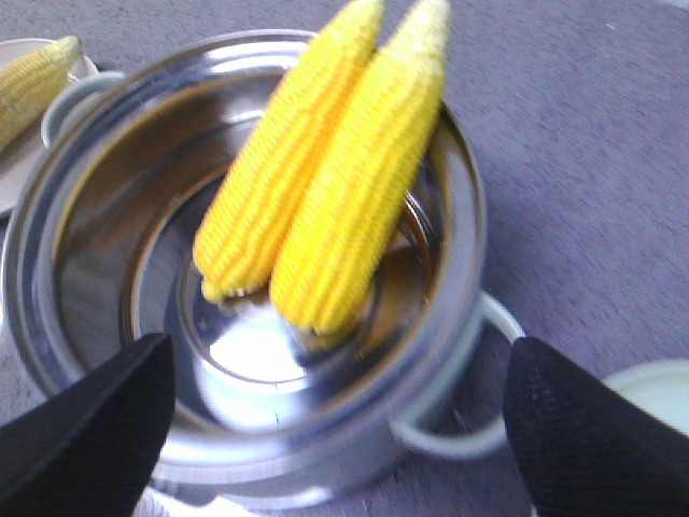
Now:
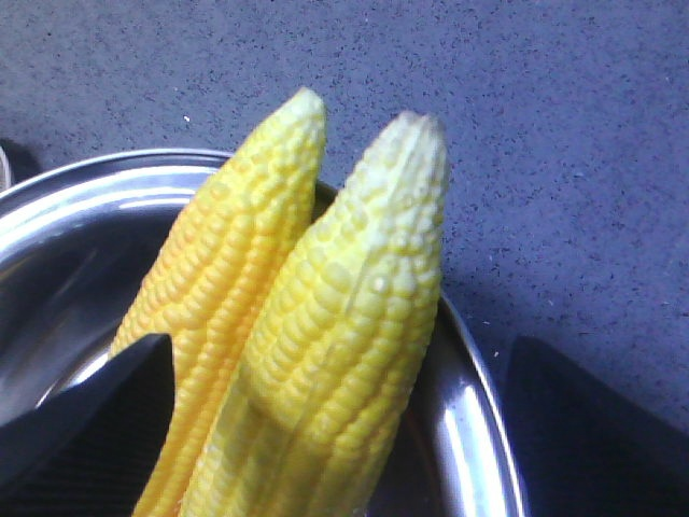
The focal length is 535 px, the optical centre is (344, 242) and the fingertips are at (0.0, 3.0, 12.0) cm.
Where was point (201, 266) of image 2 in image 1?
[317, 78]
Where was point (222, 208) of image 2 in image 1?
[329, 46]
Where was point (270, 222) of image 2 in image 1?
[353, 55]
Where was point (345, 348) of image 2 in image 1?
[402, 99]
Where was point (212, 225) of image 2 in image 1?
[324, 56]
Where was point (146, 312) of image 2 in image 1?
[282, 106]
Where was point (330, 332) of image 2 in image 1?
[394, 92]
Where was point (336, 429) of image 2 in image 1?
[394, 145]
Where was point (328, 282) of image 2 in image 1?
[395, 69]
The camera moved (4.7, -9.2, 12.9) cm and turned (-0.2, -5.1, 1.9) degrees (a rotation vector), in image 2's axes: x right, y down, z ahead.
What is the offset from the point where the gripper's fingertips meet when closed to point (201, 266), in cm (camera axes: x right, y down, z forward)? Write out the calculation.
Same point in image 1: (317, 78)
Lens distortion: small
With the camera's turn undone = (317, 78) rotated by (0.2, 5.1, -1.9) degrees = (359, 76)
Shift in y = 76 - 266 = -190 px
Pixels from centre = 76 - 242 = -166 px
Depth = (focal length * move down - pixels from centre * move ahead) / shift = (535 * (-9.2) - (-166) * 12.9) / (-190) = (-4922 - (-2141.4)) / (-190) = -2780.6 / (-190) = 14.6 cm
Right of the camera = (x - centre x) * depth / focal length = (201 - 344) * 14.6 / 535 = -3.9 cm
Down from the camera = (y - centre y) * depth / focal length = (266 - 242) * 14.6 / 535 = 0.7 cm
From the fingertips = (right, down, depth) - fingertips = (-3.9, 0.7, 14.6) - (0.0, 3.0, 12.0) = (-3.9, -2.3, 2.6) cm
Would the fingertips close on that exact spot? no
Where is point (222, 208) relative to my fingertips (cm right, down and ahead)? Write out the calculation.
Same point in image 1: (329, 46)
Lens distortion: small
With the camera's turn undone = (329, 46) rotated by (0.2, 5.1, -1.9) degrees = (370, 44)
Shift in y = 44 - 208 = -164 px
Pixels from centre = 44 - 242 = -198 px
Depth = (focal length * move down - pixels from centre * move ahead) / shift = (535 * (-9.2) - (-198) * 12.9) / (-164) = (-4922 - (-2554.2)) / (-164) = -2367.8 / (-164) = 14.4 cm
Right of the camera = (x - centre x) * depth / focal length = (222 - 344) * 14.4 / 535 = -3.3 cm
Down from the camera = (y - centre y) * depth / focal length = (208 - 242) * 14.4 / 535 = -0.9 cm
From the fingertips = (right, down, depth) - fingertips = (-3.3, -0.9, 14.4) - (0.0, 3.0, 12.0) = (-3.3, -3.9, 2.4) cm
Would the fingertips close on that exact spot? no
